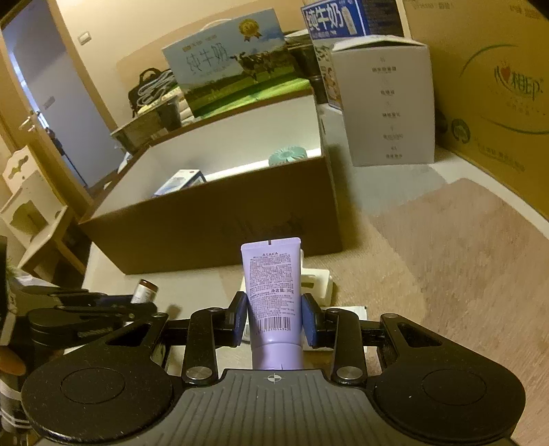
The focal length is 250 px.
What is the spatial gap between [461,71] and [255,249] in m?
0.358

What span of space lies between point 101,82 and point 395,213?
1.872 meters

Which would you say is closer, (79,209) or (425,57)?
(425,57)

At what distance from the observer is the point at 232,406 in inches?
1.82

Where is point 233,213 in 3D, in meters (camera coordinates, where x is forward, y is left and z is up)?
(0.246, 0.039, 0.023)

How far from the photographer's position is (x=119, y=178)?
0.379 metres

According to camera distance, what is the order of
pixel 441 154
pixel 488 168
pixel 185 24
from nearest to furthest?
pixel 488 168 → pixel 441 154 → pixel 185 24

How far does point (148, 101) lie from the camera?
976mm

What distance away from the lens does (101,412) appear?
3.5cm

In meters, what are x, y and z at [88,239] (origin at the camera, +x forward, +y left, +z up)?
(1.436, 1.284, -0.017)

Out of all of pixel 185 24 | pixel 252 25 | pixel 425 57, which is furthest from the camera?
pixel 185 24

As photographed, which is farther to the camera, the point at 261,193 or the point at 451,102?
the point at 451,102

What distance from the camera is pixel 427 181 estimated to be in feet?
1.001

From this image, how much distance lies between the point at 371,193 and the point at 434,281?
15.3 cm

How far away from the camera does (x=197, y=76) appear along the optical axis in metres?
0.486

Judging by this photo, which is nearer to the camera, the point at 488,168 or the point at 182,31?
the point at 488,168

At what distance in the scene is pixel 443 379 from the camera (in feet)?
0.154

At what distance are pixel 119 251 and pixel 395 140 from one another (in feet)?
1.390

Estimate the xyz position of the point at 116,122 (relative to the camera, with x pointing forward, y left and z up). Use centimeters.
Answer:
(140.9, 109.5, 79.8)

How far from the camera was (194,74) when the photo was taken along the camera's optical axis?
1.580 feet

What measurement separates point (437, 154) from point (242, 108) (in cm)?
33.3

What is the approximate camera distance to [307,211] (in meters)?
0.237

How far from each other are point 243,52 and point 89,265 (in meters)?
0.581
